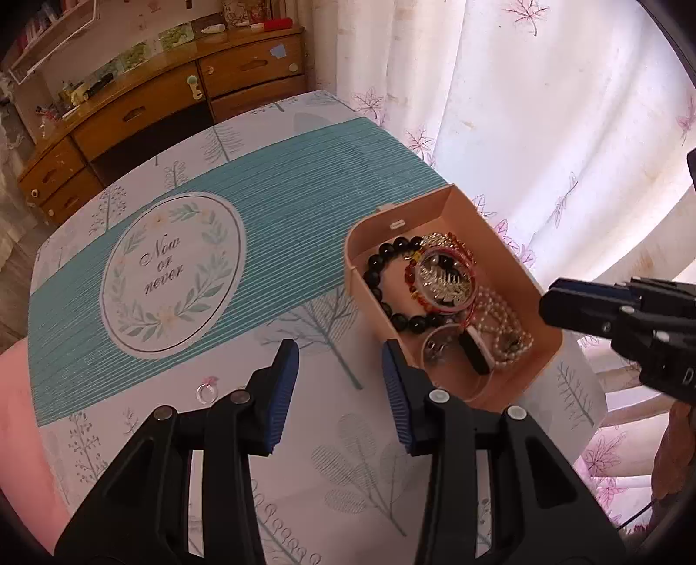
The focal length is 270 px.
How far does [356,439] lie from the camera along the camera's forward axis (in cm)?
17.2

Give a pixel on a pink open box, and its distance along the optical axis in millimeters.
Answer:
(438, 209), 250 millimeters

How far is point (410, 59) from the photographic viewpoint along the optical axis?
0.347m

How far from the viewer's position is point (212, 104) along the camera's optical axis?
2.210 feet

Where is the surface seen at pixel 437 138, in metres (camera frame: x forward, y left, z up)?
(0.380, -0.158, 0.223)

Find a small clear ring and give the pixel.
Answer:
[205,390]

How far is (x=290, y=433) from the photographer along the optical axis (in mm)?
174

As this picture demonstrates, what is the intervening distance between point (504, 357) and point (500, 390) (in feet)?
0.096

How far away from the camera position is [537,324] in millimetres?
186

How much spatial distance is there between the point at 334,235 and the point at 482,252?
0.143 m

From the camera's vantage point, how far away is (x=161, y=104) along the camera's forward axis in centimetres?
57.2

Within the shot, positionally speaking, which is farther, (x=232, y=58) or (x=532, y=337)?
(x=232, y=58)

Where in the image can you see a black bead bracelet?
[376,287]

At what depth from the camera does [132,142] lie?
613 mm

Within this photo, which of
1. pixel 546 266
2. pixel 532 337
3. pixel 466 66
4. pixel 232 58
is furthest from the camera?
pixel 232 58

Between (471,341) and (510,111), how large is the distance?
297 mm

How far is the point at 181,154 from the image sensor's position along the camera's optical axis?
0.333 metres

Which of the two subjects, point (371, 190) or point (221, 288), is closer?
point (221, 288)

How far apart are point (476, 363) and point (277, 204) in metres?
0.245

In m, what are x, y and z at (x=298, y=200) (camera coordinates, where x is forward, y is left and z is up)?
(0.278, 0.046, 0.079)
